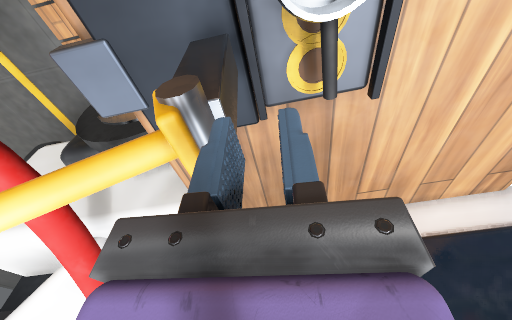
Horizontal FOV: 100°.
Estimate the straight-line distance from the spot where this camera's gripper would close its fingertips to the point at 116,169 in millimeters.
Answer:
106

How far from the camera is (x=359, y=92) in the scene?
0.36 meters

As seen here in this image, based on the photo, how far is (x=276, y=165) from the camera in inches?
18.66

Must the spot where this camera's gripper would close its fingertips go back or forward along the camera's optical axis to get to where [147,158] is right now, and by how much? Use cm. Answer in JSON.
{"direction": "forward", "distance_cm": 2.6}

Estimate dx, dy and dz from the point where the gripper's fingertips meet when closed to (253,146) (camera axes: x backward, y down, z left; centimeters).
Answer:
(-29.9, -1.4, 0.7)

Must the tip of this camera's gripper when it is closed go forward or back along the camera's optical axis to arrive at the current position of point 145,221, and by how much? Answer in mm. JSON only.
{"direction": "back", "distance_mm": 57}

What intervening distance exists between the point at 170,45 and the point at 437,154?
0.57 meters

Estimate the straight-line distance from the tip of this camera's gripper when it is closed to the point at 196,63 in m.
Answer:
0.13

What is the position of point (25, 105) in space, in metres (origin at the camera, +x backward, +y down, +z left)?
(-1.177, -0.300, 1.268)

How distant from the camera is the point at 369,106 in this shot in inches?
14.82

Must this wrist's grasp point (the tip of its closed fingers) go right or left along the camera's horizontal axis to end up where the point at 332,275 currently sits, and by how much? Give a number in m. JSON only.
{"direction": "right", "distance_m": 0.017}

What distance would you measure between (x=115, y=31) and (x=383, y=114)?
428 millimetres

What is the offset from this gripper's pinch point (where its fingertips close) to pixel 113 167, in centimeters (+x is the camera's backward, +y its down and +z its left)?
(-2.1, 1.9, 10.4)

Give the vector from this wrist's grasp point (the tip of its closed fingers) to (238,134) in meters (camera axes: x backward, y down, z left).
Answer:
(-0.276, -0.035, 0.036)

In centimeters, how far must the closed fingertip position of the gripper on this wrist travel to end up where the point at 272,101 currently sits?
21.0

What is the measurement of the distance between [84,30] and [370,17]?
0.35 metres

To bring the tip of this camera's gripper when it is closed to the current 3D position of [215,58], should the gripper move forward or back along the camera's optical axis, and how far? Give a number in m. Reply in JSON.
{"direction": "forward", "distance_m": 0.079}

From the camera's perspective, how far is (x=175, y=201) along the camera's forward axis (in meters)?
0.66

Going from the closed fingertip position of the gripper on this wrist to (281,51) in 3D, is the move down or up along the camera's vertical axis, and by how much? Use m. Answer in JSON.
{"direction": "up", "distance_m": 0.126}

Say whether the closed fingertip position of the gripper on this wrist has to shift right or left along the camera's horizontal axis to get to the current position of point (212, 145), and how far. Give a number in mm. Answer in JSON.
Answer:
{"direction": "left", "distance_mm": 23}
